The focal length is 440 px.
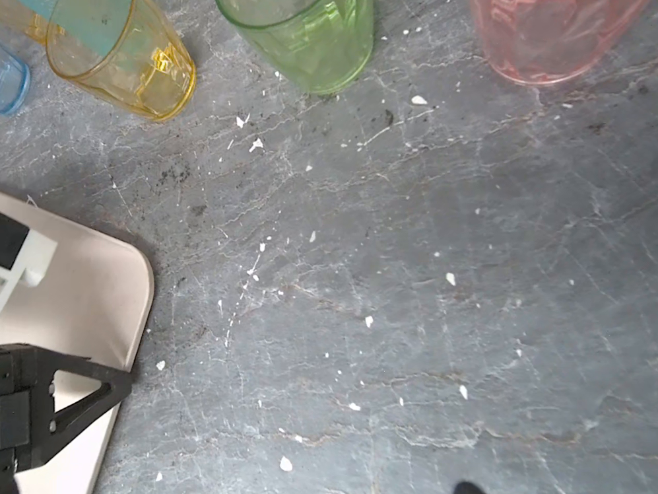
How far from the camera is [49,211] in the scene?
0.377 m

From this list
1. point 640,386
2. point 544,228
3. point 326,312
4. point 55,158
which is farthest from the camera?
point 55,158

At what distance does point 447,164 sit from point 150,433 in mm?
262

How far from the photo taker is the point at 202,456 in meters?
0.288

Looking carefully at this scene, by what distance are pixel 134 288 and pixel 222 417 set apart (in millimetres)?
118

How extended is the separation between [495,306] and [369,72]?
0.158 meters

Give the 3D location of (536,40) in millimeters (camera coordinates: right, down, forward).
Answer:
(89, -87, 224)

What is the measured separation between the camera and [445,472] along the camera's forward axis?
25.1cm

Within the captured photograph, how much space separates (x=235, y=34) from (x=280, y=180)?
12.8 centimetres

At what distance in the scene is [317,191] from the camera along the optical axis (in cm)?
30.0

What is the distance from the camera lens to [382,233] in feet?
0.927

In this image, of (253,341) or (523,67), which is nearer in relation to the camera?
(523,67)

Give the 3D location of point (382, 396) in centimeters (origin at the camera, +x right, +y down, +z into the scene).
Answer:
(2.7, 8.0, 26.5)

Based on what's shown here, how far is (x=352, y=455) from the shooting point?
0.264m

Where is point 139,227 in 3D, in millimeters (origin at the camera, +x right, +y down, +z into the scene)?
(-157, -15, 340)

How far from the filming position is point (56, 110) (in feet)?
1.313

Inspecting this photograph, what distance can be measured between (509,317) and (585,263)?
0.043 m

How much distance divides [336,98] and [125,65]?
0.144m

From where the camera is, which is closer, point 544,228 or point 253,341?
point 544,228

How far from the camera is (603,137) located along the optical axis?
0.263m

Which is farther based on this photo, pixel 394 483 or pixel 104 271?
pixel 104 271

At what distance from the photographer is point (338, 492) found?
262 millimetres

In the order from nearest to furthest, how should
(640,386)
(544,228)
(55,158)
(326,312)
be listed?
(640,386) → (544,228) → (326,312) → (55,158)
